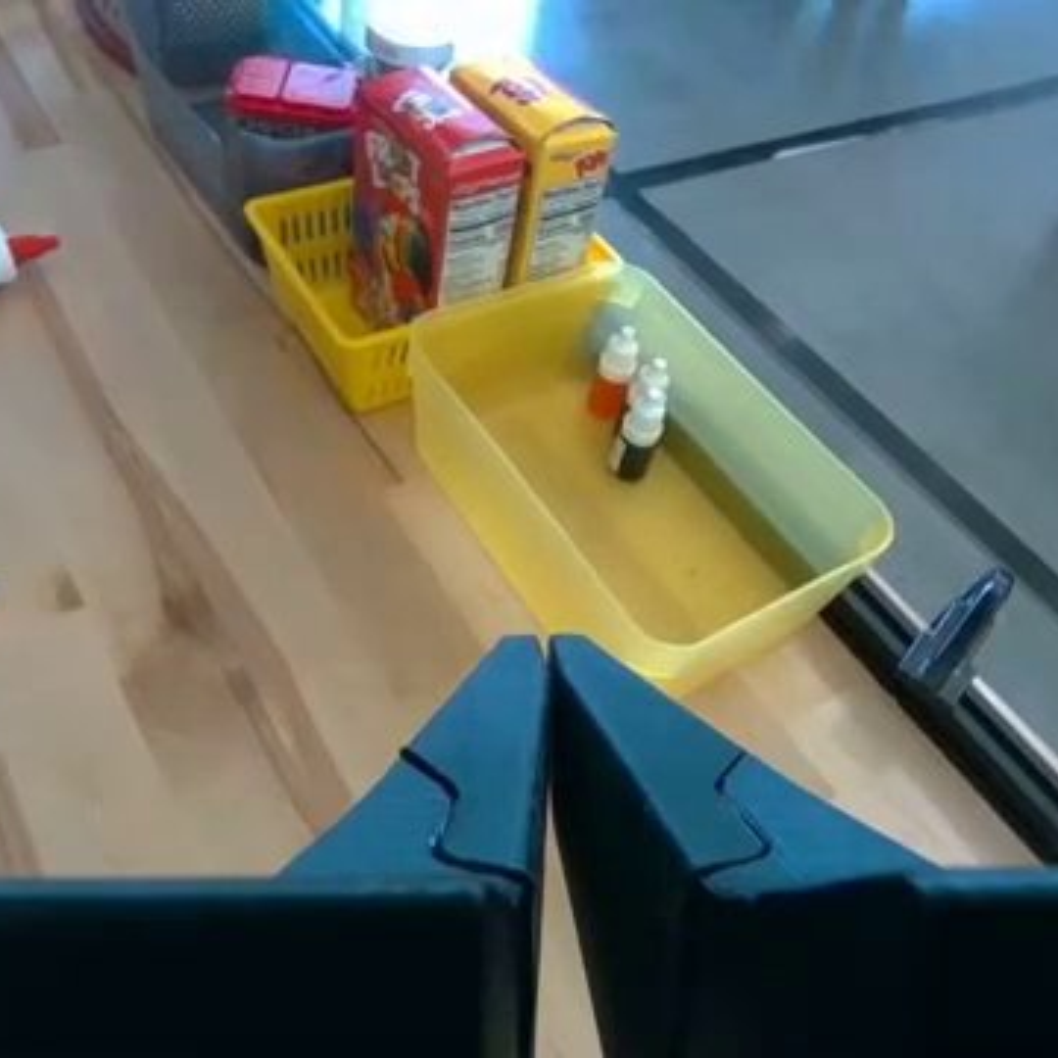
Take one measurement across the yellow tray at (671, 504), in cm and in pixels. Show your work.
Physical size ≈ 14.0 cm
Opposite edges: (508, 581), (733, 357)
Size in pixels = √((733 − 508)² + (581 − 357)²) = 317 px
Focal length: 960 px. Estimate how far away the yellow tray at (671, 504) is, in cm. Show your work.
Depth = focal length × physical size / size in pixels = 960 × 14.0 / 317 = 42.4 cm
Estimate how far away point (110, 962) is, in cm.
3.4
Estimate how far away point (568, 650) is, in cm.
9.9
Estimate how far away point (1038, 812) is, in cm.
35.6
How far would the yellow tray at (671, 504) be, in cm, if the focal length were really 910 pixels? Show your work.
Depth = focal length × physical size / size in pixels = 910 × 14.0 / 317 = 40.2 cm
